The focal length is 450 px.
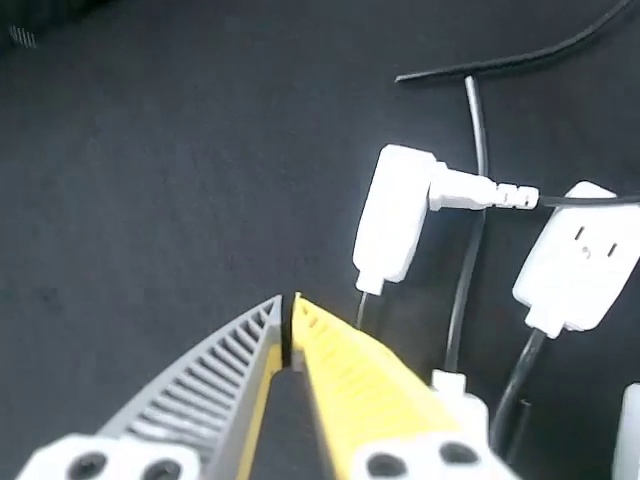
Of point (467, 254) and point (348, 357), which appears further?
point (467, 254)

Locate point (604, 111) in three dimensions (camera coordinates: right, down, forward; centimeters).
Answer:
(12.1, -5.0, 18.7)

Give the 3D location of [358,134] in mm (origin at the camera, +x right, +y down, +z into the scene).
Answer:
(22, -44, 200)

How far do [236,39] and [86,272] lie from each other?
0.128m

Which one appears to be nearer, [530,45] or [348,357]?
[348,357]

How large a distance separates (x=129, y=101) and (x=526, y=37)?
181mm

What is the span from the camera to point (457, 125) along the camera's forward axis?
0.639ft

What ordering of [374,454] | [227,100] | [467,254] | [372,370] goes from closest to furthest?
[374,454] → [372,370] → [467,254] → [227,100]

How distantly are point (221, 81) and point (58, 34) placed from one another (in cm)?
9.1

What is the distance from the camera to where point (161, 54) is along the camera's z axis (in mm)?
219

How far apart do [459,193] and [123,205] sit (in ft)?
0.486

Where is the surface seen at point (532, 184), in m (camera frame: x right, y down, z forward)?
(0.091, -0.020, 0.187)

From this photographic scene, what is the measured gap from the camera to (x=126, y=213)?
211 mm

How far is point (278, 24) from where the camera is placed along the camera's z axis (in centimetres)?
21.2

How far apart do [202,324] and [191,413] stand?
0.119 m

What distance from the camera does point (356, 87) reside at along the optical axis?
20.3cm

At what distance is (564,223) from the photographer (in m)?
0.170

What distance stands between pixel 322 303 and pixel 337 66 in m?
0.106

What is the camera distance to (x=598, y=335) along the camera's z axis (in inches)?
6.93

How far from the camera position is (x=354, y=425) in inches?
3.13

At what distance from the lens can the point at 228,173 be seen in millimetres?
206

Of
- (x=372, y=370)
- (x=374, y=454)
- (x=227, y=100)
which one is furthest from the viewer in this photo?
(x=227, y=100)

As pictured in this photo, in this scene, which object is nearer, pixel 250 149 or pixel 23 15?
pixel 250 149
